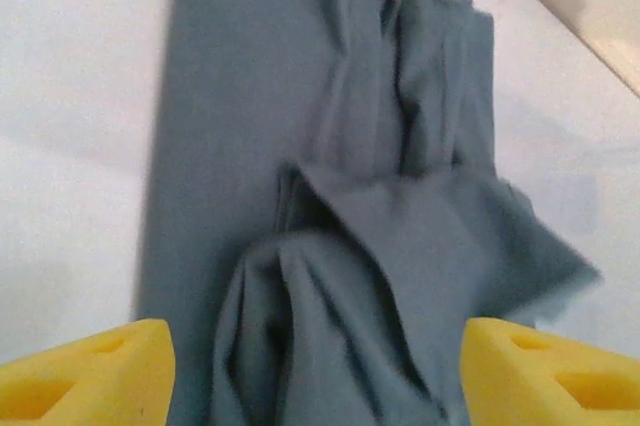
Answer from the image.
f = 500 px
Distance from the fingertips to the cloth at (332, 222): 122 mm.
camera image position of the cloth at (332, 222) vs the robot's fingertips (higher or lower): Higher.
